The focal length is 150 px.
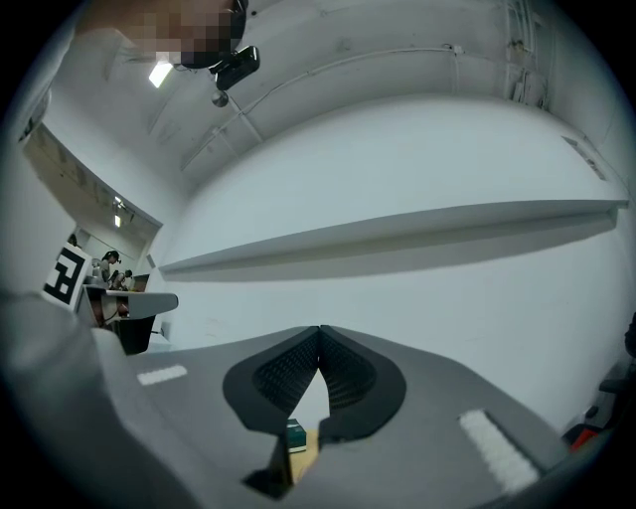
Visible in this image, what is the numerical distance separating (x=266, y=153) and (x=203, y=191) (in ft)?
4.09

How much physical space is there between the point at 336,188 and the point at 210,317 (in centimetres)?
108.9

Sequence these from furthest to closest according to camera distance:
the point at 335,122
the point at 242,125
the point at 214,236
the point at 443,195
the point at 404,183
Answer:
the point at 242,125
the point at 335,122
the point at 214,236
the point at 404,183
the point at 443,195

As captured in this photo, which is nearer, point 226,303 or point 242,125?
point 226,303

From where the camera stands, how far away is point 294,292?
668 mm

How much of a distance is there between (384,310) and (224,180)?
1934mm

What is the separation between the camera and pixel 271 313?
2.189ft

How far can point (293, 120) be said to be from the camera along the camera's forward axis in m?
1.37

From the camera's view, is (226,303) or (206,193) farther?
(206,193)

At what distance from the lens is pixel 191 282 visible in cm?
109.4

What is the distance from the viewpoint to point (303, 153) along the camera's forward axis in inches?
36.98

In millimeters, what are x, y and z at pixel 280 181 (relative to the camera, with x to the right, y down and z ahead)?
(-235, -437, 866)

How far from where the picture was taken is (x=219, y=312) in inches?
31.72

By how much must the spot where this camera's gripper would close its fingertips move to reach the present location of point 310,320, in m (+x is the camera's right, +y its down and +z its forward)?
(-0.026, 0.232, 0.480)

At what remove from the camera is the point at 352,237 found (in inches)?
23.85

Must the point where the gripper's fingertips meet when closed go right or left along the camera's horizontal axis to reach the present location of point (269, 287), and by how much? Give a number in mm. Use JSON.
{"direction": "left", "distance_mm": 242}

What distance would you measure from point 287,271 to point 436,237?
0.69 metres

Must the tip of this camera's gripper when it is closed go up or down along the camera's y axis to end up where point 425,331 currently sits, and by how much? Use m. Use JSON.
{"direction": "down", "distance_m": 0.219}

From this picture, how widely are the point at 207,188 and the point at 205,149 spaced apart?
0.61m

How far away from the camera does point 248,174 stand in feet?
3.86

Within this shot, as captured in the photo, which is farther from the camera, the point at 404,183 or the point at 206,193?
the point at 206,193

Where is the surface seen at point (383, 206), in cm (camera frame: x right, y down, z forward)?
(23.1, -16.3, 50.0)

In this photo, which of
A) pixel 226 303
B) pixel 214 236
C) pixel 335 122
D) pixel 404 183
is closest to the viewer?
pixel 404 183

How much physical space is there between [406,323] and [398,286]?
0.444 ft

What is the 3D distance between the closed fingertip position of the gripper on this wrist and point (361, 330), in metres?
0.48

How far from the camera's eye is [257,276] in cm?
79.5

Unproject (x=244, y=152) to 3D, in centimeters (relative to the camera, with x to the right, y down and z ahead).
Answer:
(-99.1, -133.7, 168.6)
